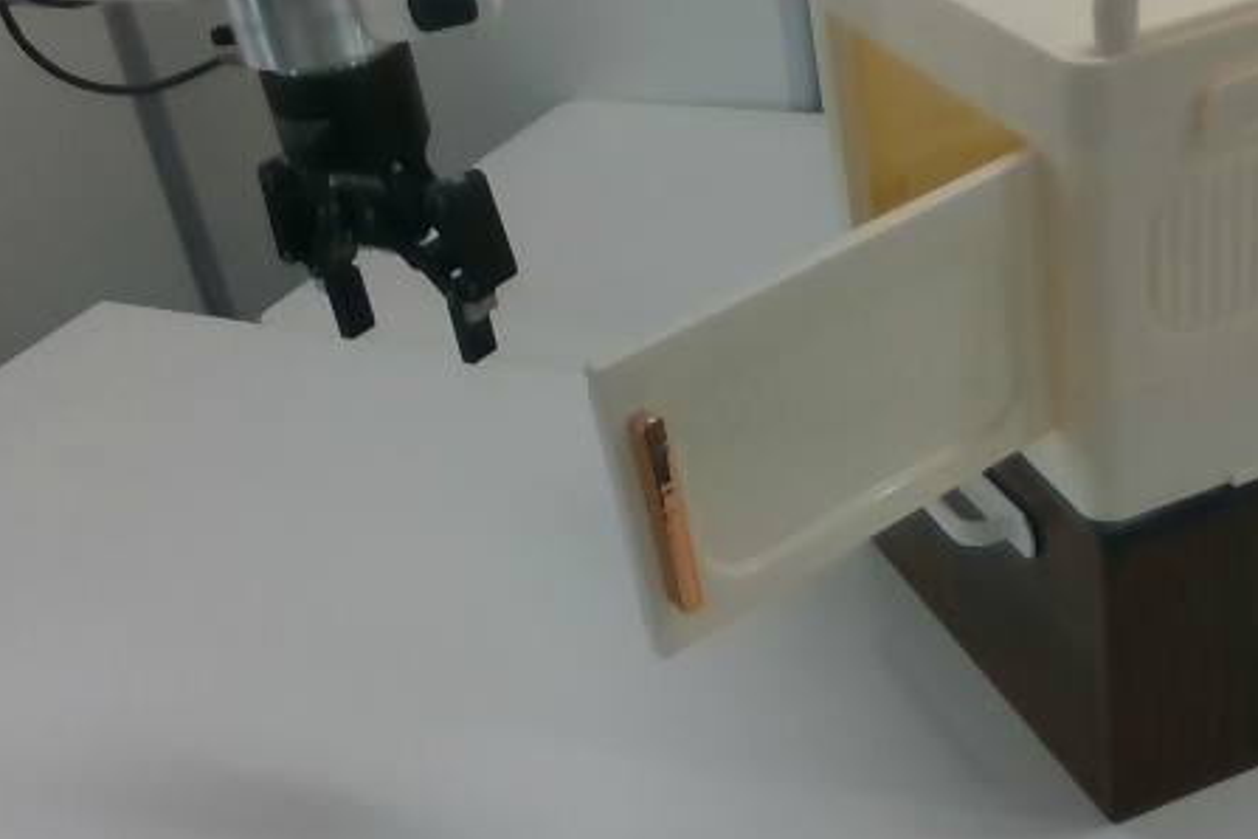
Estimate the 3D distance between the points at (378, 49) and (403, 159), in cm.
5.4
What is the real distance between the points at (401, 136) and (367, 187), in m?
0.039
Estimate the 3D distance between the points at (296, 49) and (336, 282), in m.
0.163
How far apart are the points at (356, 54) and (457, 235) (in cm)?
9.8
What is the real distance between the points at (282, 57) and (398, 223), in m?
0.102
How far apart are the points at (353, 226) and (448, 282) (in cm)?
6.6
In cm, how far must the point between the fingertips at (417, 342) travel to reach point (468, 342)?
5.2
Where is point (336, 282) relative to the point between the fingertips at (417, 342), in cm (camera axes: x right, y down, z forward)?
-4.5, -3.3, 0.0
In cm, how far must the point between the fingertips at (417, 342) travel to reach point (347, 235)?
7.0
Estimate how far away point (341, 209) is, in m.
0.888
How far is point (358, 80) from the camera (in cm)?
83.0
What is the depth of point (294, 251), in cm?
93.9
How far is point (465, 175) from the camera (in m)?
0.857
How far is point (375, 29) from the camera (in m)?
0.816
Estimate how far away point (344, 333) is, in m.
0.955
